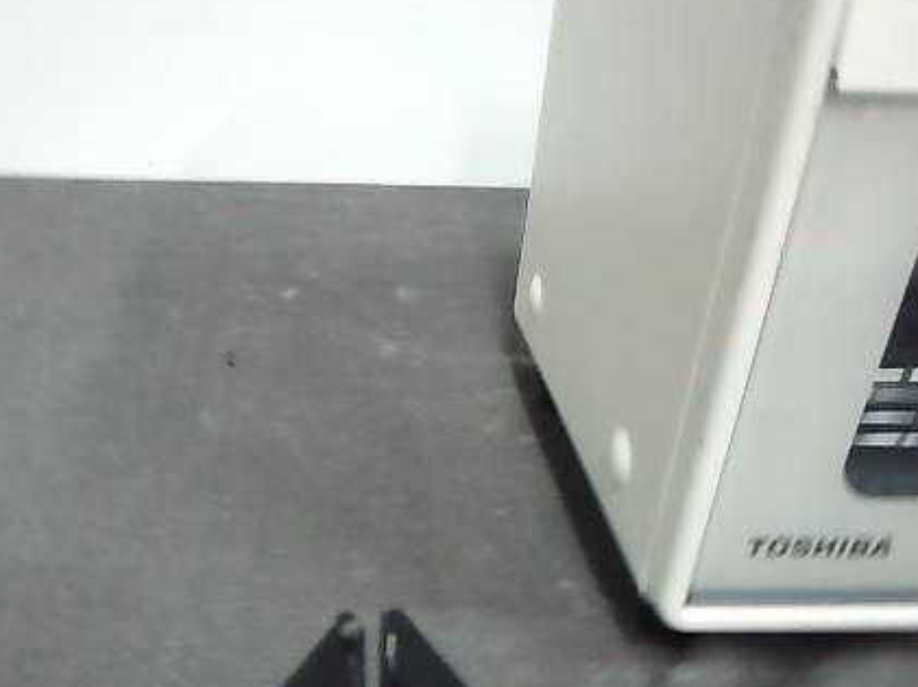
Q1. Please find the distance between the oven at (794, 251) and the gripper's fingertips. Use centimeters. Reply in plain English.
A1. Looks like 15.6 cm.

